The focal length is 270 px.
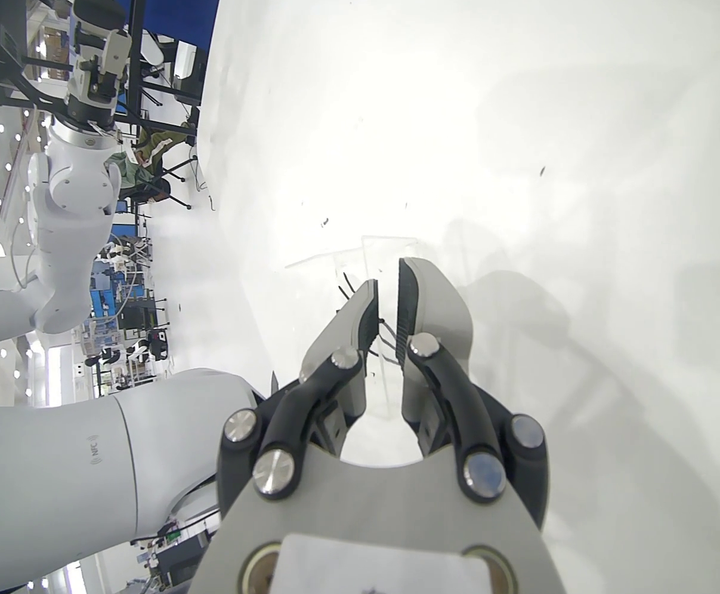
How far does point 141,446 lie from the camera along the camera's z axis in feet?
1.365

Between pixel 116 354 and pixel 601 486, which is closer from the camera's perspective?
pixel 601 486

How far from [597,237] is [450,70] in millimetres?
120

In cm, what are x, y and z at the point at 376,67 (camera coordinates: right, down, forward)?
(1.2, -16.5, 17.5)

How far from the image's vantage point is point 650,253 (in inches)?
3.37

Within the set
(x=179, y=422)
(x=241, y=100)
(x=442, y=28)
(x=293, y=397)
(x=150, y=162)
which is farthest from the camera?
(x=150, y=162)

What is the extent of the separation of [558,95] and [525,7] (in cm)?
4.7

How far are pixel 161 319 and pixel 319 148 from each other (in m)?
4.503

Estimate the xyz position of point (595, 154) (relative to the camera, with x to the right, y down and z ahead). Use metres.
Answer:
(0.096, -0.058, 0.093)

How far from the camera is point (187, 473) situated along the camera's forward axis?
0.435m

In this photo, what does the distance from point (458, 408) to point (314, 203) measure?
0.740 ft

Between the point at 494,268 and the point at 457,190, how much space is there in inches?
1.96

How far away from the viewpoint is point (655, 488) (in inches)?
3.76

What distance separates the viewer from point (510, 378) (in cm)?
13.3

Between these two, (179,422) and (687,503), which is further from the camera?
(179,422)

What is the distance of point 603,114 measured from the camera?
3.48 inches

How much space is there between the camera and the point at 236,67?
360 mm

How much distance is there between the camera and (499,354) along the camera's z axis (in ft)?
0.444

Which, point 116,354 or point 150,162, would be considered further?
point 116,354

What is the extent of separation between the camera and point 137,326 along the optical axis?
12.231 ft

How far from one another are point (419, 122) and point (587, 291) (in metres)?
0.134

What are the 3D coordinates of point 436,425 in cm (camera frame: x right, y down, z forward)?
(2.2, 3.6, 7.7)

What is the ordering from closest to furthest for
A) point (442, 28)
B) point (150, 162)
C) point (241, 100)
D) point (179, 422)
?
point (442, 28)
point (241, 100)
point (179, 422)
point (150, 162)
